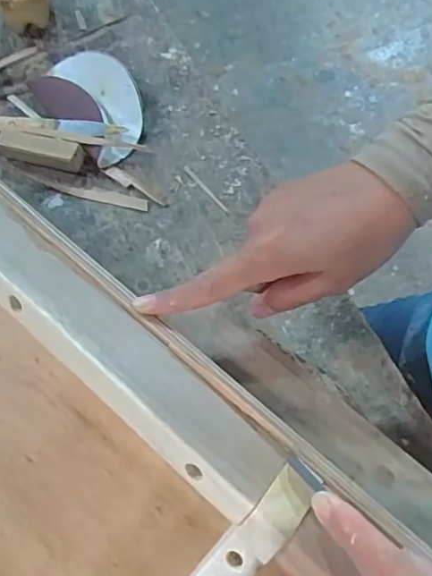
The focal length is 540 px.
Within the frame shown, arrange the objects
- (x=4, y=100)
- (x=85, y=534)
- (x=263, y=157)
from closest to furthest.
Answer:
(x=85, y=534) < (x=4, y=100) < (x=263, y=157)

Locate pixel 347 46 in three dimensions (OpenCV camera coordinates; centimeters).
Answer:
(39.4, -72.6, 159.1)

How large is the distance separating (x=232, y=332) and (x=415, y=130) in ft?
0.516

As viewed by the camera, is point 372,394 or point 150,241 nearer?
point 372,394

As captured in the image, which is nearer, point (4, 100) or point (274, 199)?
point (274, 199)

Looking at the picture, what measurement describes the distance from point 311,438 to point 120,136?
0.966 ft

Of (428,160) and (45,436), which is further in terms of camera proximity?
(45,436)

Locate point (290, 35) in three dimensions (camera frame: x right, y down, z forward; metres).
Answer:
(0.226, -0.768, 1.610)

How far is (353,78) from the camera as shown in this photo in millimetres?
1549

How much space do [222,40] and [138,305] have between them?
1546 mm

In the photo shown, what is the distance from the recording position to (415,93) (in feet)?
4.976

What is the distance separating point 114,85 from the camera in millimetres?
475

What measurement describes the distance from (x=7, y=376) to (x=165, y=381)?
5.50 inches

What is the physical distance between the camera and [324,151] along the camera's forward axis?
146.7cm

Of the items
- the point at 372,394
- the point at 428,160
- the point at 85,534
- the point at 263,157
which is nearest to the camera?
the point at 428,160

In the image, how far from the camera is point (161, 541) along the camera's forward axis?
13.10 inches

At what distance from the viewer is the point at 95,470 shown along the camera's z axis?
34.8cm

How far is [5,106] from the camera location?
0.489m

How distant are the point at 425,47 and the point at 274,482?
164.2 cm

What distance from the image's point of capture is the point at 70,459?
352mm

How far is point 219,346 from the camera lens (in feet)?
1.110

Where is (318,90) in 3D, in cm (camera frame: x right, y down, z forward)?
(29.7, -56.9, 153.6)

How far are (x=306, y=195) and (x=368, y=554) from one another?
175mm
